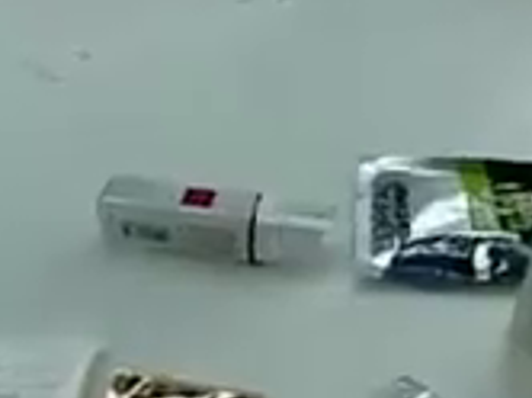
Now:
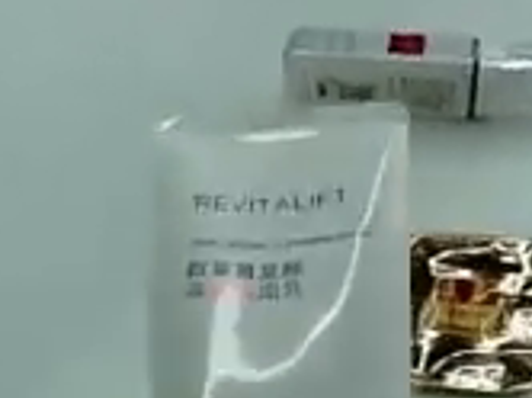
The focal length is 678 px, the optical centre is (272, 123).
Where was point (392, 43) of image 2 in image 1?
[186, 195]
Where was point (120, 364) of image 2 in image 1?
out of view
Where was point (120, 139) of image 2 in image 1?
out of view
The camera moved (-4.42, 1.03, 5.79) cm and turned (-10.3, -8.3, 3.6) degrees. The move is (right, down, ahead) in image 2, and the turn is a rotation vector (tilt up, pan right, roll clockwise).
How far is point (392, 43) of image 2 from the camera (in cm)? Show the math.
Same point in image 1: (186, 195)
Lens distortion: small
With the camera's turn undone = (186, 195) rotated by (10.3, 8.3, -3.6) degrees = (286, 75)
Parallax in x = 286 - 392 = -106 px
Pixels from centre = 286 - 272 = 14 px
Depth = (focal length * move right - pixels from centre * move ahead) / parallax = (678 * (-4.42) - 14 * 5.79) / (-106) = (-2996.76 - 81.06) / (-106) = -3077.82 / (-106) = 29.0 cm
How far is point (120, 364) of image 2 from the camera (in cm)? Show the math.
Same point in image 1: out of view, so can't triangulate
Depth ≈ 20.9 cm
